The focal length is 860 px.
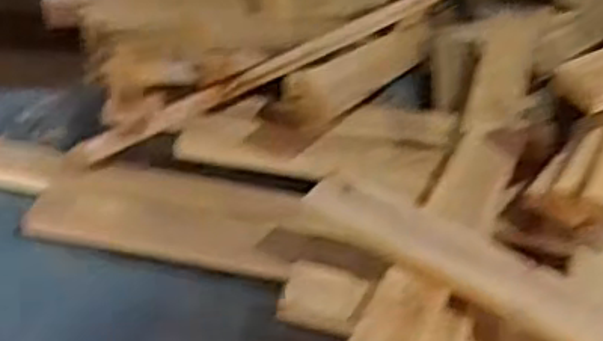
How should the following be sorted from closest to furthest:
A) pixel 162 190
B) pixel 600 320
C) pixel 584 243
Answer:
pixel 600 320, pixel 584 243, pixel 162 190

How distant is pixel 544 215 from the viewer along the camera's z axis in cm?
81.1

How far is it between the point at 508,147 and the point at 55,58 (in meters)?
1.915

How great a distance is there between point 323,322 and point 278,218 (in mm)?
153

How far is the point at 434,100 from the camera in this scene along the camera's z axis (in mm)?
1048

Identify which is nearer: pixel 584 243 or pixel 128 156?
pixel 584 243

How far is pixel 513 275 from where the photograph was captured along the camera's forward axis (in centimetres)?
72.0

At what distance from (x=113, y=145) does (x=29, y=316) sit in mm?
206

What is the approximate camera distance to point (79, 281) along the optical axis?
83.1cm

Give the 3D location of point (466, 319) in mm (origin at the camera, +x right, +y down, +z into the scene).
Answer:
(135, 122, 709)

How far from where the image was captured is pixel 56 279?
82.9 cm

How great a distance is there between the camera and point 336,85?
0.868 m

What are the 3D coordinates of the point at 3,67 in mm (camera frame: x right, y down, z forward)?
(-843, -292, 2425)

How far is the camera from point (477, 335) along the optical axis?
0.704m

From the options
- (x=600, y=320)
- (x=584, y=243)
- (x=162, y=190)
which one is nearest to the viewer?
(x=600, y=320)

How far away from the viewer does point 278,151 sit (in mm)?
883

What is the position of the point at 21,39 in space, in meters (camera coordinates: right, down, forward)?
(-0.797, -0.371, 2.446)

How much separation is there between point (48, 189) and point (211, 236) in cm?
18.7

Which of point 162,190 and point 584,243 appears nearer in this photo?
point 584,243

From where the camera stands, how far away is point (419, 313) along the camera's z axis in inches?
26.55

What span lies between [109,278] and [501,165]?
0.397m

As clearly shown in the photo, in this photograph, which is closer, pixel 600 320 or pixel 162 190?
pixel 600 320

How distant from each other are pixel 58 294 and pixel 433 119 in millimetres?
443
